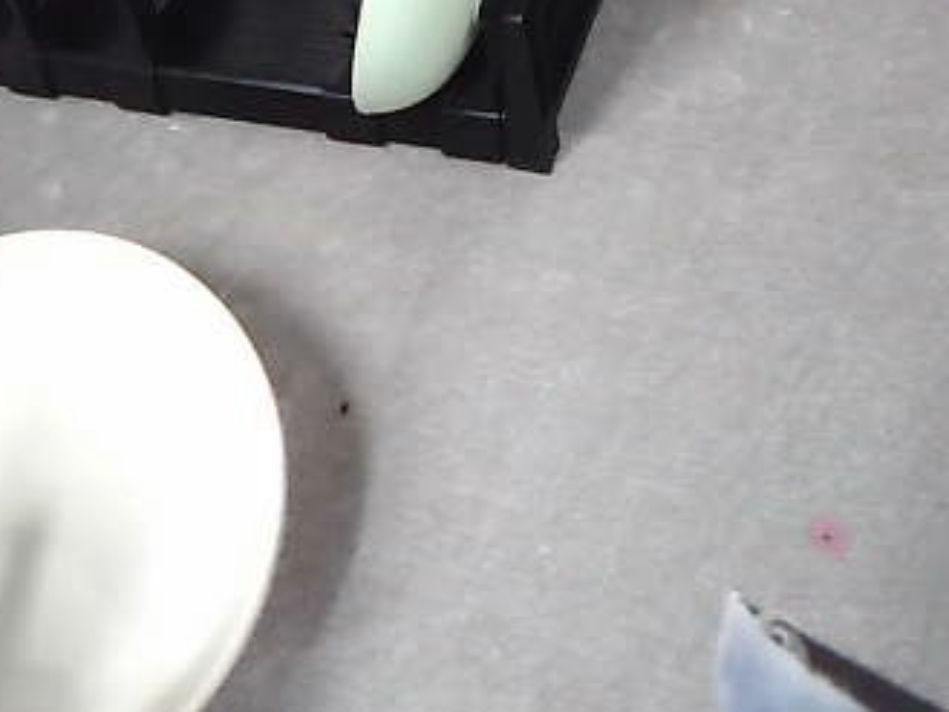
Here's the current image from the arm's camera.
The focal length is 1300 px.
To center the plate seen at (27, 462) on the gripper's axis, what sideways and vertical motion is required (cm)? left by 9.9; down by 12.7
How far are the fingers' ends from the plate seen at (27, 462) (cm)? 35.4
